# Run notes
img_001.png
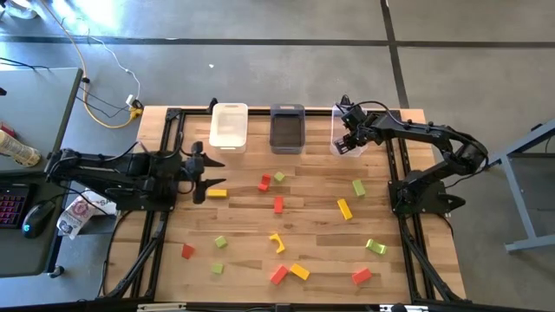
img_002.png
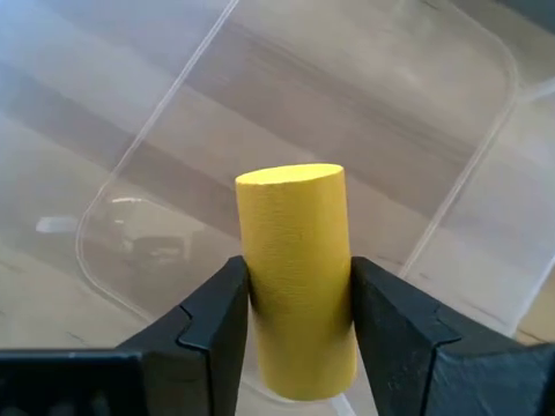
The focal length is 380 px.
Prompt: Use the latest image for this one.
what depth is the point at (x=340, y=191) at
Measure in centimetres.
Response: Roughly 9.9 centimetres

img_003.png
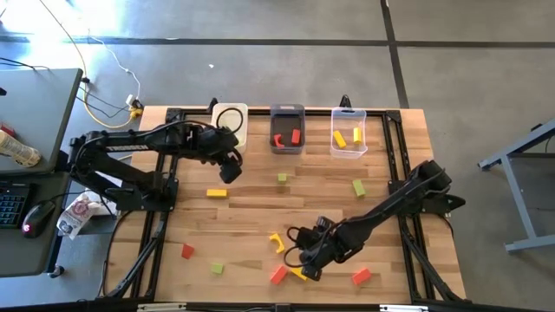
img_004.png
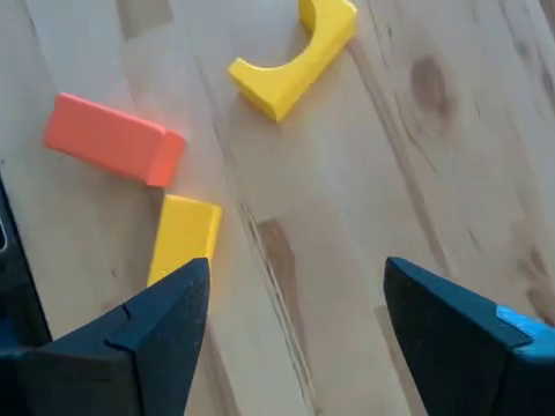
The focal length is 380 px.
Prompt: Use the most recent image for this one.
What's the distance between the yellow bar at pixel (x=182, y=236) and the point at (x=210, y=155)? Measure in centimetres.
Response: Roughly 4.8 centimetres

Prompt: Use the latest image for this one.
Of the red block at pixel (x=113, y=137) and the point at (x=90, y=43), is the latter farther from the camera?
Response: Yes

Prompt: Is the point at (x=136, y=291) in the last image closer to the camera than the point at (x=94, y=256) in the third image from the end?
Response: No

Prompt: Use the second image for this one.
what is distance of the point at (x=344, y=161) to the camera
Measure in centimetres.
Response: Roughly 15.3 centimetres

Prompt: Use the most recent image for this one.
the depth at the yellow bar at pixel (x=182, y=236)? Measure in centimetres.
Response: Roughly 19.2 centimetres

